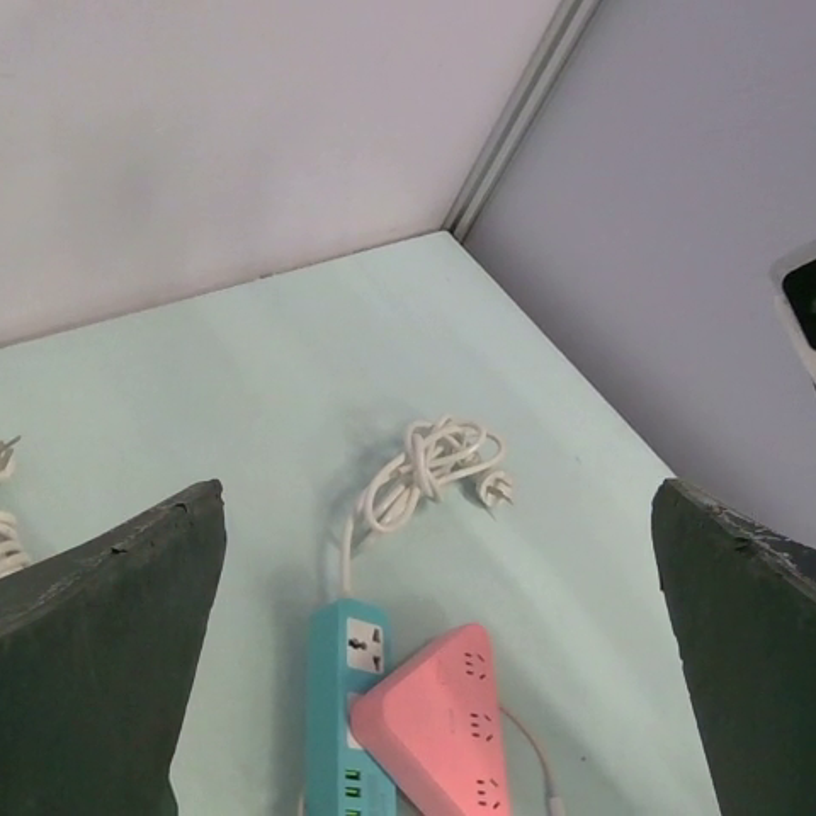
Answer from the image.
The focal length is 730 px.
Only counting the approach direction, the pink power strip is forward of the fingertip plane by 6.5 cm.
